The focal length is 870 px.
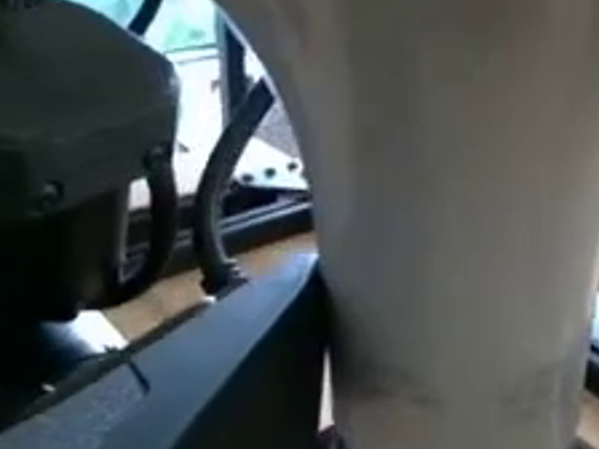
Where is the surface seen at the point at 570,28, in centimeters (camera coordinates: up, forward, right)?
(1.5, 6.4, 2.1)

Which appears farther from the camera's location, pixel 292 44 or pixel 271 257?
pixel 271 257

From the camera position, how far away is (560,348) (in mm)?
94

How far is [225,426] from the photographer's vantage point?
73 mm

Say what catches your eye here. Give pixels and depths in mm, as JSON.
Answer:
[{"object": "bulb", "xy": [474, 4], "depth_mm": 63}]

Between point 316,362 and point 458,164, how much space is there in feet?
0.11

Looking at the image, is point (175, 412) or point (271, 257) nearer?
point (175, 412)

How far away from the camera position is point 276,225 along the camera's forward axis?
0.64 metres

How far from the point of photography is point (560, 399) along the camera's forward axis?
0.326ft

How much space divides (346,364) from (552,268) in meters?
0.03

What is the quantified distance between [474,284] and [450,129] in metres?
0.02

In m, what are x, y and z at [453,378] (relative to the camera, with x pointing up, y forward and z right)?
(-0.016, 0.093, 0.017)

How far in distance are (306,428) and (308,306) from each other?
0.52 inches

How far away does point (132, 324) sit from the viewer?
1.819ft

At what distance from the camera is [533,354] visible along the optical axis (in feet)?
0.30

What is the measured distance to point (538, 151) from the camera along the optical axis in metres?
0.07

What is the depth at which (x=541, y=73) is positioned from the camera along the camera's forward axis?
67mm
